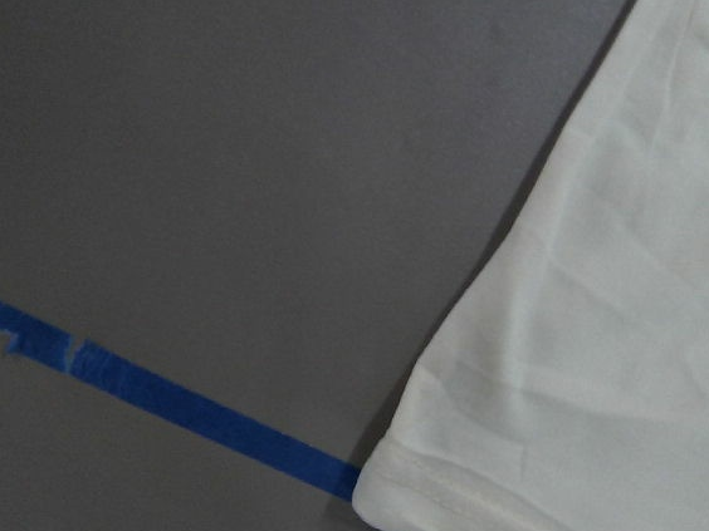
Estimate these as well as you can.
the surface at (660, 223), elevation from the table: 0.0 inches.
